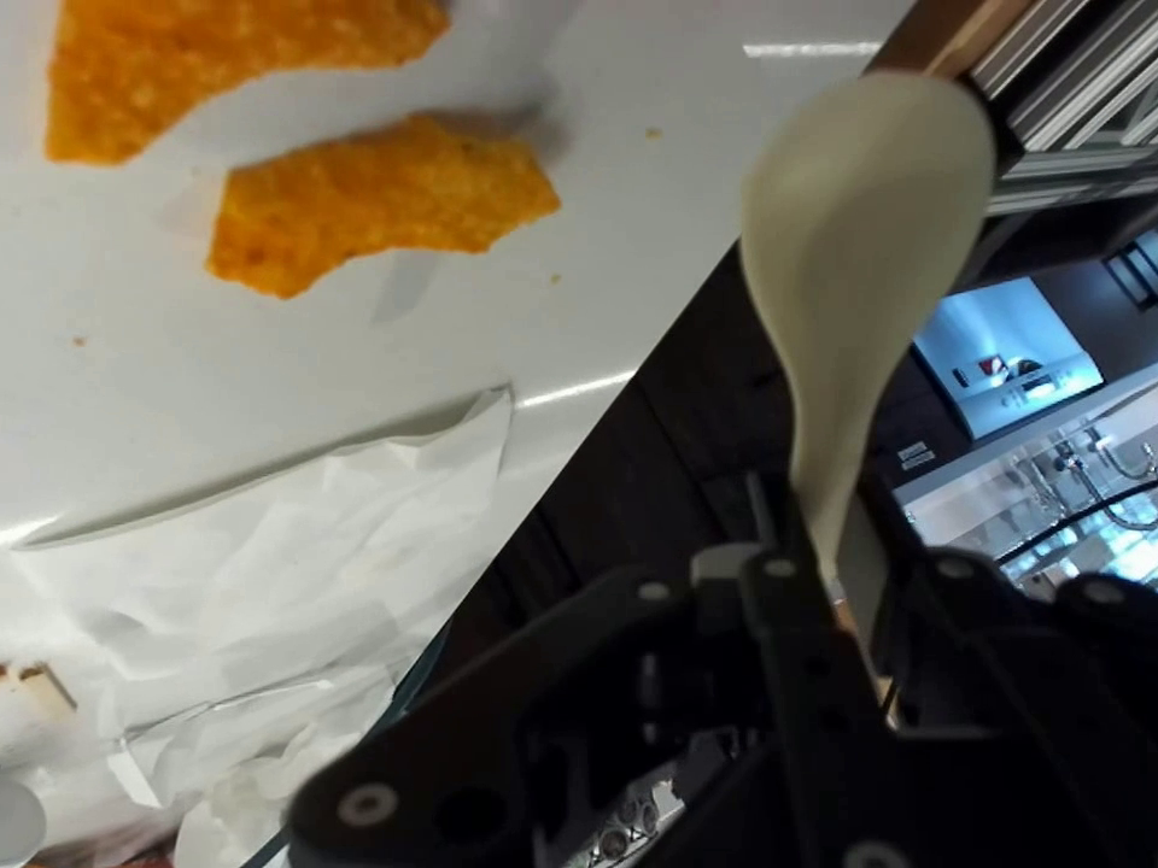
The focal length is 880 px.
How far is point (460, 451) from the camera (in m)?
0.248
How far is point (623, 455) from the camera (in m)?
1.515
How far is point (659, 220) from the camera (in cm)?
20.0
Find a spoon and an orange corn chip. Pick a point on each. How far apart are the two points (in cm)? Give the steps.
Spoon: pixel (867, 185), depth ≈ 13.5 cm
Orange corn chip: pixel (411, 185), depth ≈ 14.3 cm
Offset in the image plane ≈ 7.2 cm
Depth offset = 14.3 - 13.5 = 0.8 cm
Total distance = sqrt(offset in the image plane^2 + depth offset^2) = sqrt(7.2^2 + 0.8^2) = 7.2 cm
